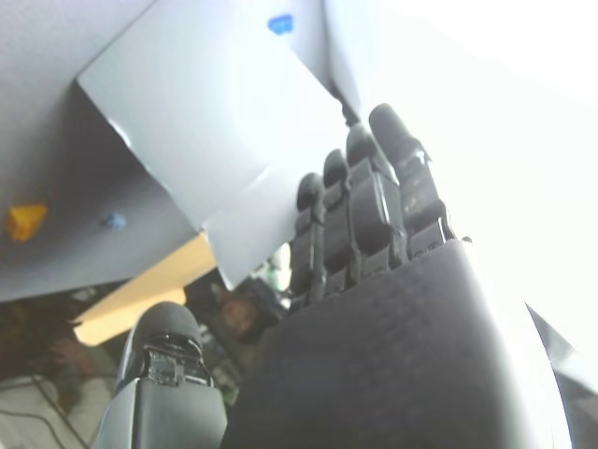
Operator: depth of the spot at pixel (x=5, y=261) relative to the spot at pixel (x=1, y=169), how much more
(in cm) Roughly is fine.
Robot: 10 centimetres.
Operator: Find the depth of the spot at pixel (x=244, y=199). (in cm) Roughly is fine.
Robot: 23 centimetres.
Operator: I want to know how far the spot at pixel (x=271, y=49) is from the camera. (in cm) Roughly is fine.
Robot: 23 centimetres.
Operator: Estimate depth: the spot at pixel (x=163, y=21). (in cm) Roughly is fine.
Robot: 24 centimetres.
